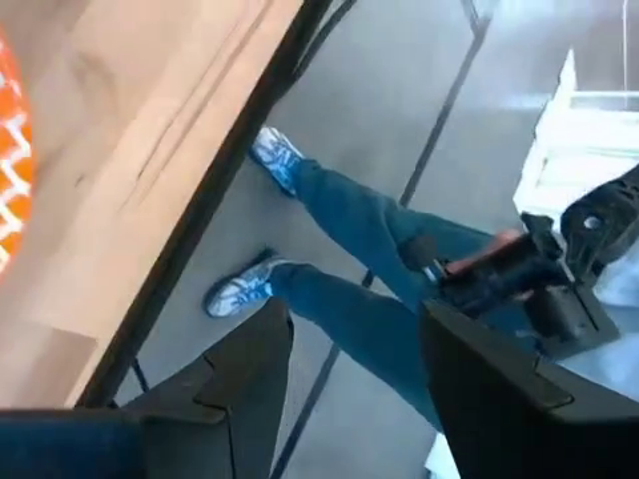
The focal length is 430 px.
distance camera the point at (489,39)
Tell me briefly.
About 218 centimeters from the camera.
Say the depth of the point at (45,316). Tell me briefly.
The depth is 23 centimeters.
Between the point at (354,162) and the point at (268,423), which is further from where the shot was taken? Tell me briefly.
That would be the point at (354,162).
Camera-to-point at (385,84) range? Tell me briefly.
Estimated at 165 centimeters.
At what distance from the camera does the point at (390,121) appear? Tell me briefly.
About 173 centimeters from the camera.
